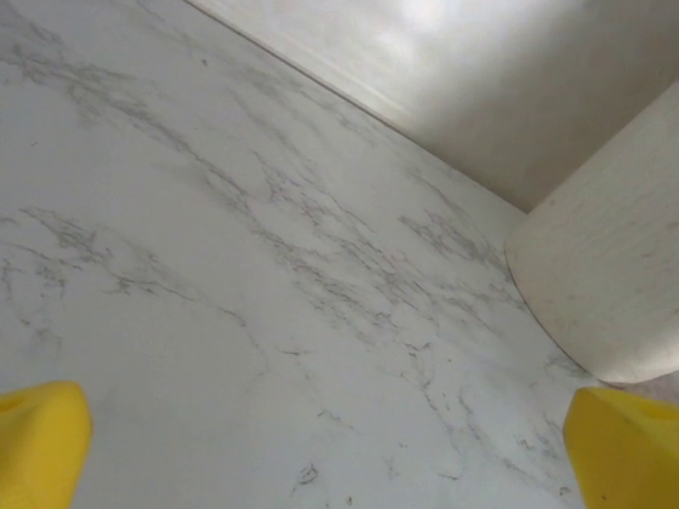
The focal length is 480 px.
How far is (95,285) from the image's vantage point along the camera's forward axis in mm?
238

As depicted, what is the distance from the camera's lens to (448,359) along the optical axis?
0.37m

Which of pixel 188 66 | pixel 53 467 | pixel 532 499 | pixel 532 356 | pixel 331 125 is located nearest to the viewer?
pixel 53 467

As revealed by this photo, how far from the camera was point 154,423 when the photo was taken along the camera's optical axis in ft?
0.70

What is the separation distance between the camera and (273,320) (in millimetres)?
293

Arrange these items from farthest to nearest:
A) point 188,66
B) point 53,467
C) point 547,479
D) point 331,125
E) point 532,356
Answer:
point 331,125
point 532,356
point 188,66
point 547,479
point 53,467

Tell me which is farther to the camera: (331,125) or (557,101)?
(557,101)

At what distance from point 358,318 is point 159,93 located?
0.753 feet

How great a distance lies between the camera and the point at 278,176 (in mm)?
386

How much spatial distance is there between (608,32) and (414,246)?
1.047 feet

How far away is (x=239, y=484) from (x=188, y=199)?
0.592 feet

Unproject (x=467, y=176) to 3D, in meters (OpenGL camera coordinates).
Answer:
(0.171, 0.105, -0.645)

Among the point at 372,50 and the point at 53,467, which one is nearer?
the point at 53,467

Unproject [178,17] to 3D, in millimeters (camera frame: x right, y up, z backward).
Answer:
(-154, 227, -449)

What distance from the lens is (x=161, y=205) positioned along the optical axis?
11.67 inches

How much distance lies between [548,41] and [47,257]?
52.0cm

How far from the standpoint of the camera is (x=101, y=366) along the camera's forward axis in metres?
0.22

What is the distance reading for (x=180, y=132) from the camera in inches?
13.74

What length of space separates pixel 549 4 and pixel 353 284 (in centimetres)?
36.6

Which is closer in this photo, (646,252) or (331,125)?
(646,252)

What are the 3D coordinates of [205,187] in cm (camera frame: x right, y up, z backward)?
(-9.4, 4.7, -33.0)

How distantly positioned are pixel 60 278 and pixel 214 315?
0.08 meters

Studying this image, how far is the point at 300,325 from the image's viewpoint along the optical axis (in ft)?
1.00
